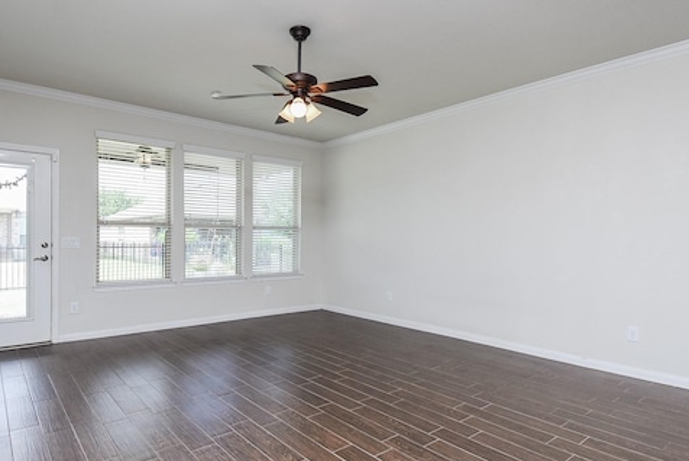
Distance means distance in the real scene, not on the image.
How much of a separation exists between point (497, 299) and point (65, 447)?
4.25 metres

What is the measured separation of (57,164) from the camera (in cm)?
461

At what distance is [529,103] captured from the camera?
476 cm

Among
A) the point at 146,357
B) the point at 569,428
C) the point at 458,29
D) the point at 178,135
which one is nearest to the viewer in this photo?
the point at 569,428

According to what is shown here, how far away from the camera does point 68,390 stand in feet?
10.4

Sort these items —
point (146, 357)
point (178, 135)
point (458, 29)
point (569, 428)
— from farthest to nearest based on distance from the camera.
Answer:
point (178, 135) > point (146, 357) > point (458, 29) > point (569, 428)

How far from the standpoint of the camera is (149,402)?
3.03m

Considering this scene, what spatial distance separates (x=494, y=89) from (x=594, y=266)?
6.77ft

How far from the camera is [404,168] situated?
6017 millimetres

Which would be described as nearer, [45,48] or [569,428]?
[569,428]

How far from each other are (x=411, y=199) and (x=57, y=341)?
4609mm

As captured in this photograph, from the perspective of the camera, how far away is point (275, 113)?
18.1 feet

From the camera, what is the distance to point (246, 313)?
6.23 meters

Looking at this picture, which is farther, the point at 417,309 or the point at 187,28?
the point at 417,309

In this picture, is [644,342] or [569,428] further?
[644,342]

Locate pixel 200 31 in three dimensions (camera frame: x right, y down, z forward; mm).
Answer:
(-1125, -1545, 3337)

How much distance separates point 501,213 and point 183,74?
3.68 metres

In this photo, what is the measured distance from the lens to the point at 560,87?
4.52 metres

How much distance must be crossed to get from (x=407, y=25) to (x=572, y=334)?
3.27m

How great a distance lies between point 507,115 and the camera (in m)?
4.94

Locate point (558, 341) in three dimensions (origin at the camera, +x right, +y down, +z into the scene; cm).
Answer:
(212, 111, 449)

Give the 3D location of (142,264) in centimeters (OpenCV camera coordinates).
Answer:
(-257, 43, 531)

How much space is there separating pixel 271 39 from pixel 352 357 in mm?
3023
